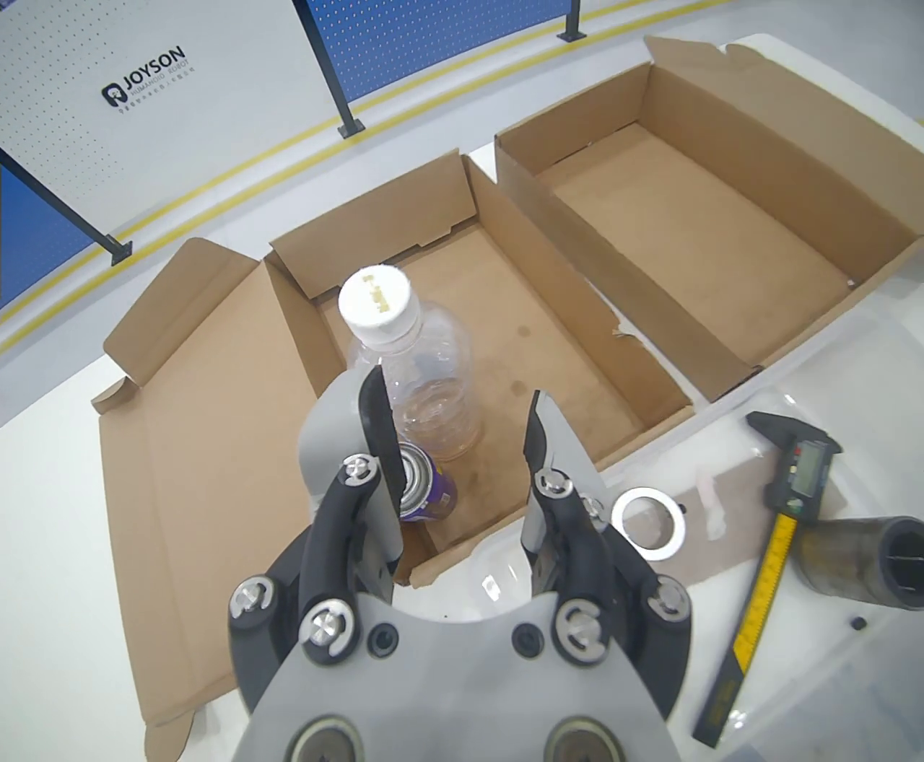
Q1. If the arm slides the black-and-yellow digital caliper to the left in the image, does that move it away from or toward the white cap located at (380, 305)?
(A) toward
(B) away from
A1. (A) toward

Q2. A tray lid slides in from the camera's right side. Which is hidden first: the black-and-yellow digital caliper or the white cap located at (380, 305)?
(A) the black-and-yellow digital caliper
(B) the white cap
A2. (A) the black-and-yellow digital caliper

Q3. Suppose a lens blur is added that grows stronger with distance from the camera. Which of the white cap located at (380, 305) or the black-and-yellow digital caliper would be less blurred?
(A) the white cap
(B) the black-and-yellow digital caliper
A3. (A) the white cap

